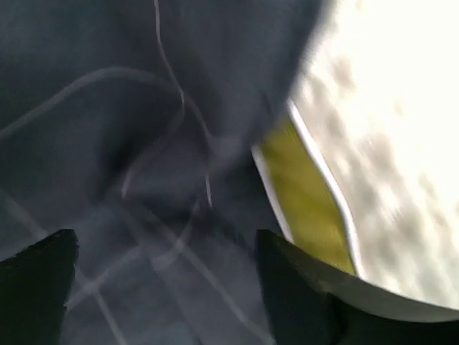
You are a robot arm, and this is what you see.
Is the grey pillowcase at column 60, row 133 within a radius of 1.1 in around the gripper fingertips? No.
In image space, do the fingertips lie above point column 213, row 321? Yes.
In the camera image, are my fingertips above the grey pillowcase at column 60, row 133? No.
